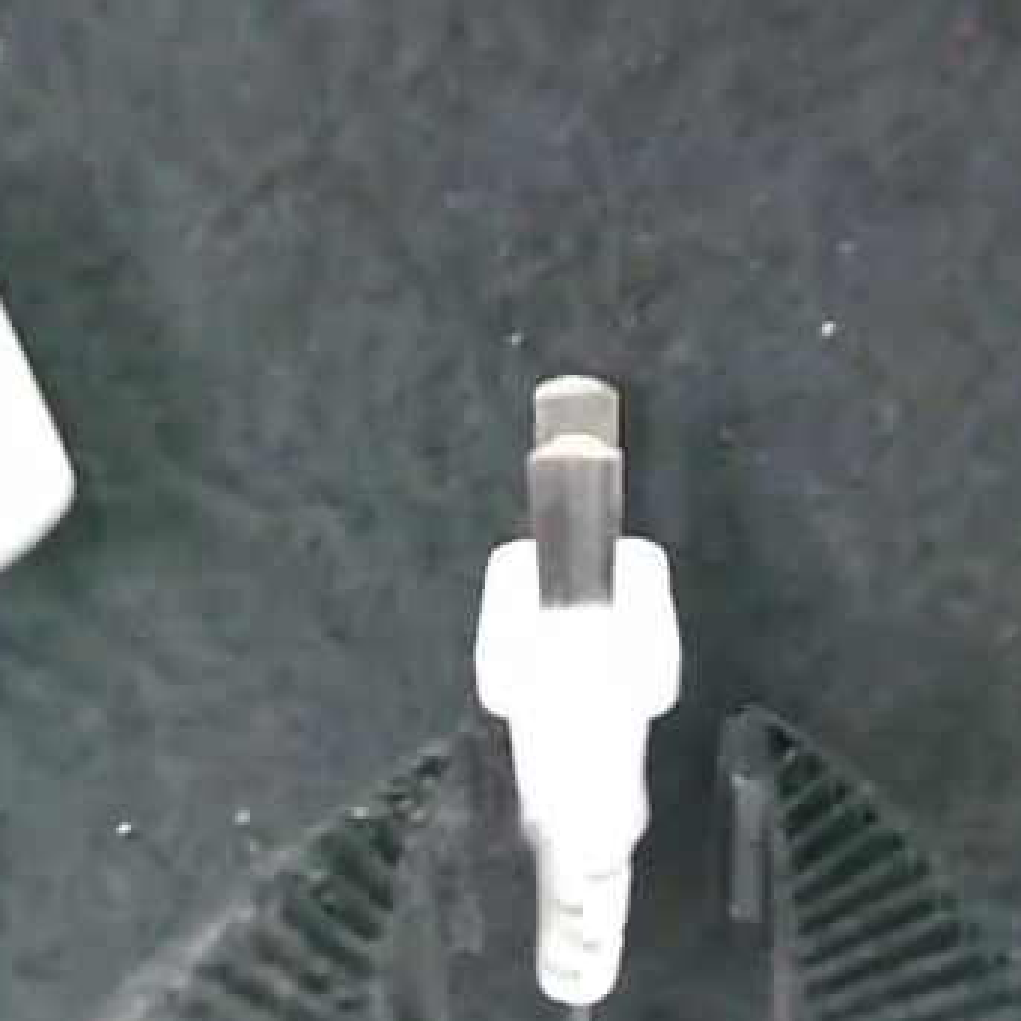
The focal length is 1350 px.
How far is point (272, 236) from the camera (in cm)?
10.5
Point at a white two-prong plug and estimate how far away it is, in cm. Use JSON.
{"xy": [575, 647], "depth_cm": 10.2}
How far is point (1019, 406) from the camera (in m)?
0.109
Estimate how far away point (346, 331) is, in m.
0.108
